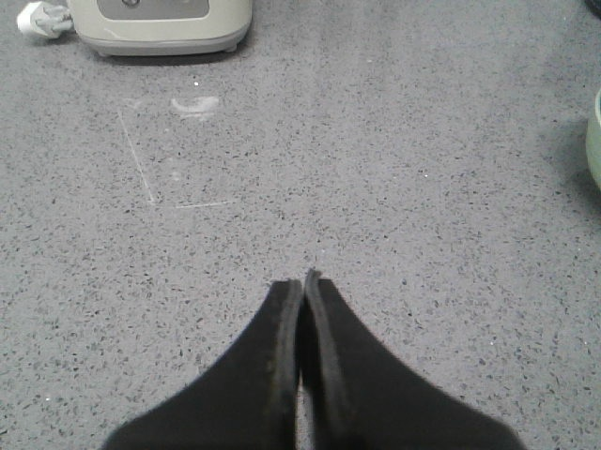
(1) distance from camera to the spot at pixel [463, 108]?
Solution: 14.5 in
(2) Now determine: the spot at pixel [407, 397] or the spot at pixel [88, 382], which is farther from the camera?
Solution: the spot at pixel [88, 382]
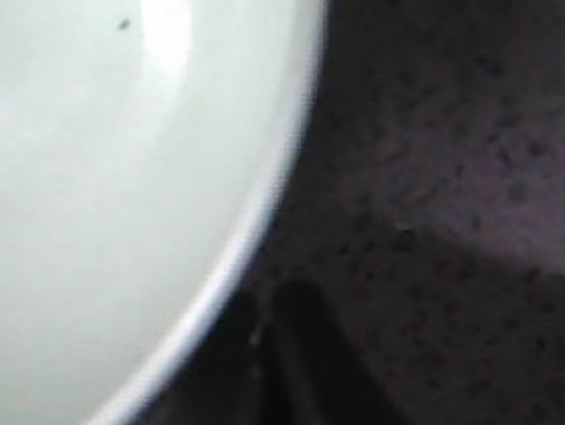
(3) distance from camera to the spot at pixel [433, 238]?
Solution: 5.8 in
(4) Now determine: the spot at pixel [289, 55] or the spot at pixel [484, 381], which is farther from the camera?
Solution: the spot at pixel [484, 381]
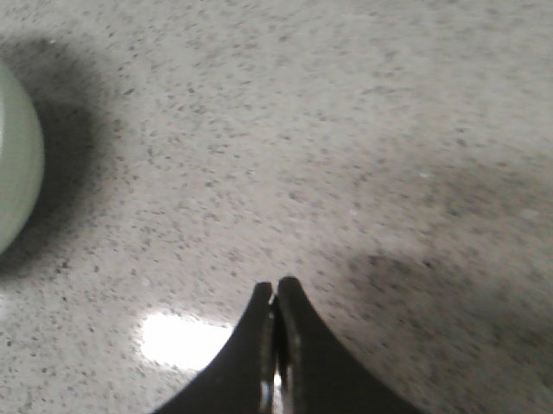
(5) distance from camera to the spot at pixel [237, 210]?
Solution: 7.9 in
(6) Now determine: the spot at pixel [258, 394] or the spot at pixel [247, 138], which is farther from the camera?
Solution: the spot at pixel [247, 138]
